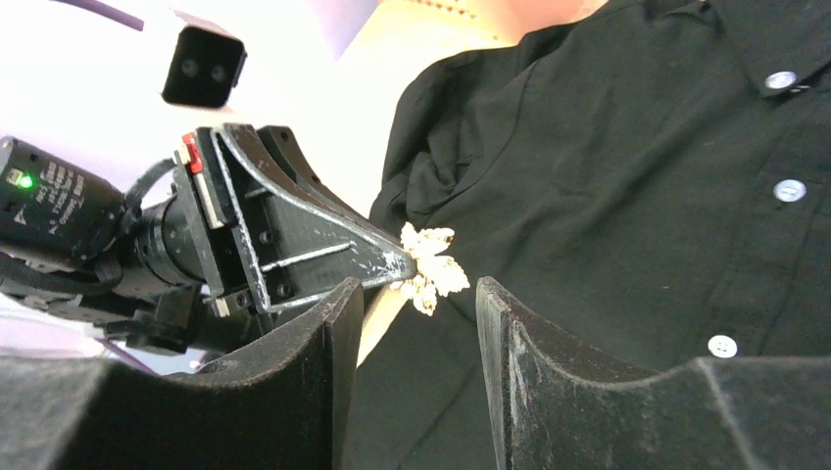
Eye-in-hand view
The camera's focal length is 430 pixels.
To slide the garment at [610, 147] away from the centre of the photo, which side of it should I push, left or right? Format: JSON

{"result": "left"}

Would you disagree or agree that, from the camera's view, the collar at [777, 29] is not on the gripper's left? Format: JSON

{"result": "agree"}

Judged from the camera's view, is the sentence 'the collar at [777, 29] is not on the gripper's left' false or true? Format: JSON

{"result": "true"}

